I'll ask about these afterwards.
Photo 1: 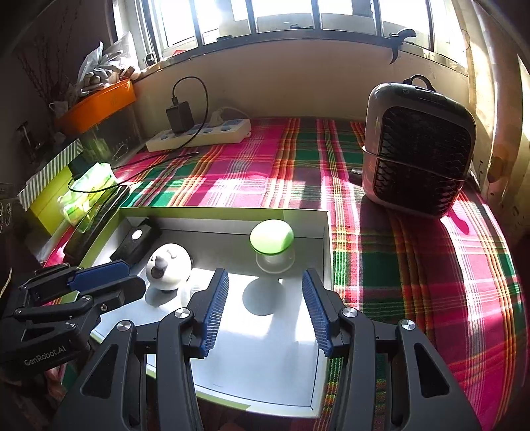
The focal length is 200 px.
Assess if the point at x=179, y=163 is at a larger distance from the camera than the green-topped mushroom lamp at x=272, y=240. yes
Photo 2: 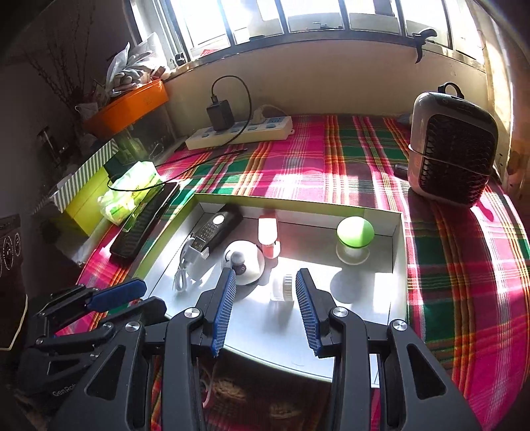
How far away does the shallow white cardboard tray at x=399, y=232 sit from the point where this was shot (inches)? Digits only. 6.0
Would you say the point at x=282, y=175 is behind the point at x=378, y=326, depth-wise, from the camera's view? yes
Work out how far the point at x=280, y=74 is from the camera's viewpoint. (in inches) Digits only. 15.5
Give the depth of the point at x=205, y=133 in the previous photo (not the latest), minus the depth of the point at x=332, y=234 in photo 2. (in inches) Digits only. 6.6
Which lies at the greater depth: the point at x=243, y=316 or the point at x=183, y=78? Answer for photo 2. point at x=183, y=78
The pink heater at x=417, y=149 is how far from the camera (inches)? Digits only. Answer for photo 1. 5.2
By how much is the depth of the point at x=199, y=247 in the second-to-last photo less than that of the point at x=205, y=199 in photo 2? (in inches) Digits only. 2.3
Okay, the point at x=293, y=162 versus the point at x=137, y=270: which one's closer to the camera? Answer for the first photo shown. point at x=137, y=270
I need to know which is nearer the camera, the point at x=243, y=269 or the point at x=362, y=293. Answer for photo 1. point at x=362, y=293
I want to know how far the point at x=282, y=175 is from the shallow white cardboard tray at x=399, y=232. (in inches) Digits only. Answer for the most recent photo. 7.3
